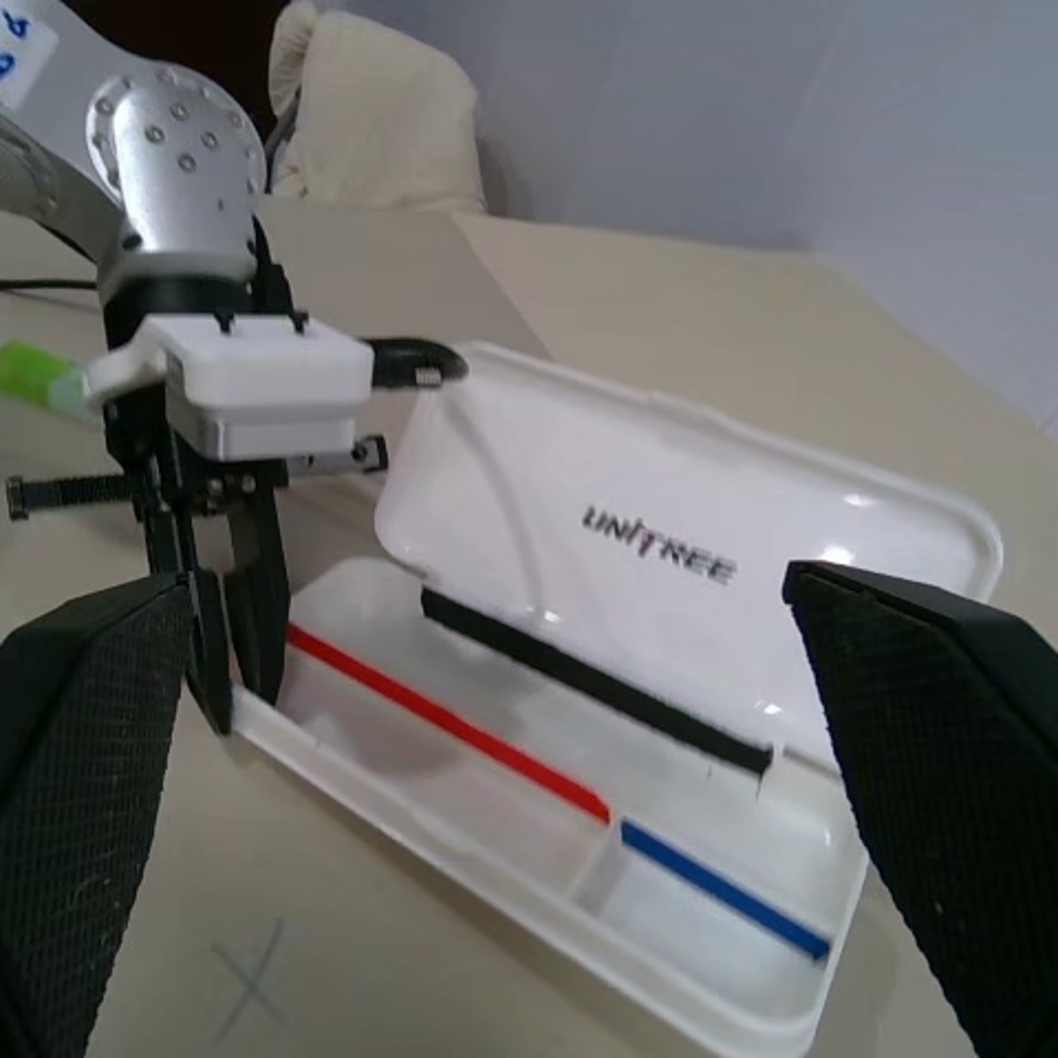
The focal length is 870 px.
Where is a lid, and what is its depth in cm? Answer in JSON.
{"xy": [624, 523], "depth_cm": 31.0}
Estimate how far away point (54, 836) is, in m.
0.06
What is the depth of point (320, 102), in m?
0.98
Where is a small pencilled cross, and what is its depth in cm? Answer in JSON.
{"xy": [247, 979], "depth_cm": 21.1}
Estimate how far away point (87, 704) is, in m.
0.07
